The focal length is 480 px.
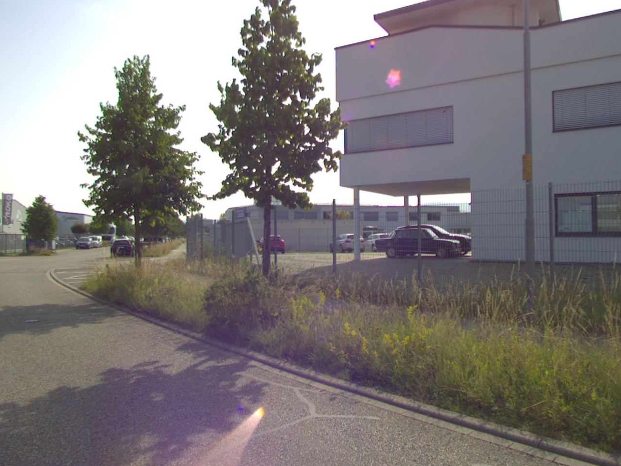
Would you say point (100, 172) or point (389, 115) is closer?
point (100, 172)

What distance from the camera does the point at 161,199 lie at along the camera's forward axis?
38.6 ft

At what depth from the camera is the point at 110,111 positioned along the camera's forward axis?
11158 mm

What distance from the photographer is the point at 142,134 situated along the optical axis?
1135cm

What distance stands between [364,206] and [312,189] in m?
3.05

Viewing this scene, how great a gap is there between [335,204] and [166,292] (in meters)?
4.35

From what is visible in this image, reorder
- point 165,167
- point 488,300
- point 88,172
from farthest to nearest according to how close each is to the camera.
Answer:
point 88,172
point 165,167
point 488,300

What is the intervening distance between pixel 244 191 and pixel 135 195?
4.33 m

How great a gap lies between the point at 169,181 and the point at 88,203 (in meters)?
2.07

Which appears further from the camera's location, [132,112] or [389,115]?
[389,115]

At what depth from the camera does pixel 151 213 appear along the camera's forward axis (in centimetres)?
1237

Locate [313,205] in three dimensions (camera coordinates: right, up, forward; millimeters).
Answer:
(48, 452, 7983)

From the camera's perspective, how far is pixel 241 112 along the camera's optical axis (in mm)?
7059

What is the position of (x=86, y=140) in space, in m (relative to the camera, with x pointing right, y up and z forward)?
(-5.80, 2.32, 12.31)

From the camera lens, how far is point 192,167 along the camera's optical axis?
11.7 m

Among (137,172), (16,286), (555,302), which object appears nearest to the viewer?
(555,302)

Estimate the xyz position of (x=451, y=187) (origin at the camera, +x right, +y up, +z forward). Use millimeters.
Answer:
(6764, 2162, 23277)

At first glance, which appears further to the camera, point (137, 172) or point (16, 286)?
point (16, 286)

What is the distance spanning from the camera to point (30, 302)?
11061 mm

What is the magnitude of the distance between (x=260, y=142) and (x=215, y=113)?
1.73 meters

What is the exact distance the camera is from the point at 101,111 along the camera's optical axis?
1211 centimetres

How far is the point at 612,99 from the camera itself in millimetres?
17492

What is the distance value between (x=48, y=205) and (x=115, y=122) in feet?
142
